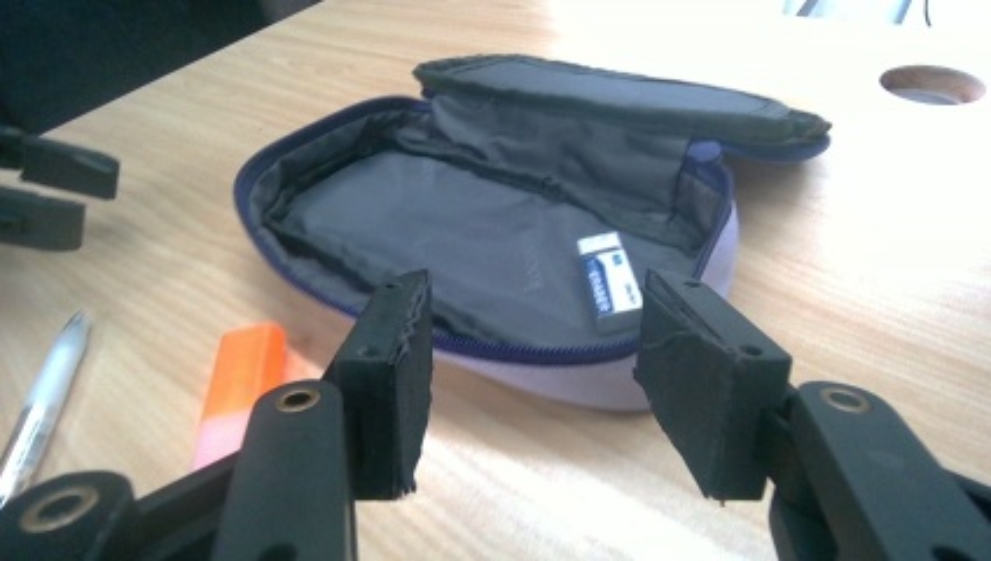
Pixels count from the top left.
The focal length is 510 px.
[INFO] more distant: the small white eraser or the pencil case: the pencil case
[INFO] distance the orange highlighter at pixel (248,365) to the small white eraser at pixel (613,288): 14.0 centimeters
[INFO] the small white eraser width (real): 1.7 centimeters
